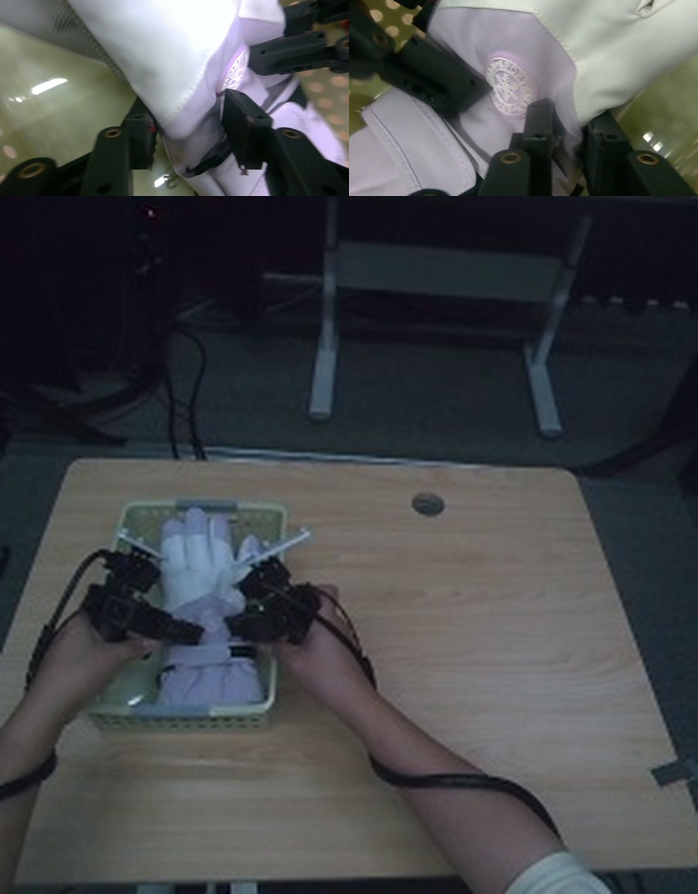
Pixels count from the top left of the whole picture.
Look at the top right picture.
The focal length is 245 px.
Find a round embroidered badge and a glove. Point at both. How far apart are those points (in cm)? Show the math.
Round embroidered badge: at (511, 86), depth ≈ 9.3 cm
Glove: at (616, 37), depth ≈ 7.8 cm
Offset across the image ≈ 3.8 cm
Depth offset = 9.3 − 7.8 = 1.5 cm
Total distance = √(offset across the image² + depth offset²) = √(3.8² + 1.5²) = 4.1 cm
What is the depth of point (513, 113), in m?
0.096
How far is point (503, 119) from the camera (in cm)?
9.7
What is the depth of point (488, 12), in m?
0.087
